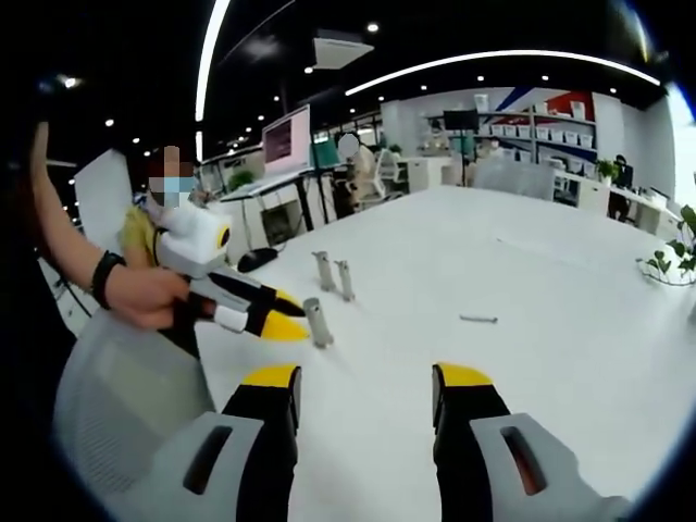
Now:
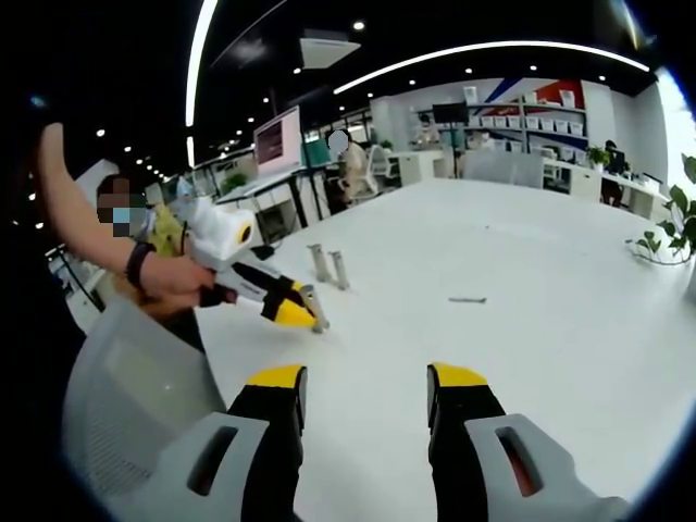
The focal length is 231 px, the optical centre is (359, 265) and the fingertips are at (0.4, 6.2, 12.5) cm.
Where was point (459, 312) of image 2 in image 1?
[467, 330]
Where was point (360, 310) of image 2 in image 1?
[365, 323]
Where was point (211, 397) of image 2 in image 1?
[205, 407]
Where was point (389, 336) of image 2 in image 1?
[395, 353]
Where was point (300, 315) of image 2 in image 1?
[291, 328]
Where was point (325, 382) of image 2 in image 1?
[327, 398]
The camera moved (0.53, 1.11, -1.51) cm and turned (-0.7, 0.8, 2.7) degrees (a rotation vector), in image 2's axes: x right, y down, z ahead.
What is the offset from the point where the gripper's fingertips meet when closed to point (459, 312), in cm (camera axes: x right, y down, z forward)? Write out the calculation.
In image 1: (467, 330)
Lens distortion: too large to triangulate
Depth ≈ 27.3 cm
Right of the camera ≈ 12.7 cm
Down from the camera ≈ 6.1 cm
From the fingertips = (right, down, depth) - fingertips = (12.7, 6.1, 27.3) - (0.4, 6.2, 12.5) = (12.3, -0.1, 14.8) cm
Is that point where the fingertips would close? no
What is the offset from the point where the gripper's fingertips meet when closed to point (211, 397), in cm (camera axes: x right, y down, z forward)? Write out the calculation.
In image 1: (205, 407)
Lens distortion: too large to triangulate
Depth ≈ 21.3 cm
Right of the camera ≈ -19.0 cm
Down from the camera ≈ 16.9 cm
From the fingertips = (right, down, depth) - fingertips = (-19.0, 16.9, 21.3) - (0.4, 6.2, 12.5) = (-19.4, 10.7, 8.8) cm
Is that point where the fingertips would close? no
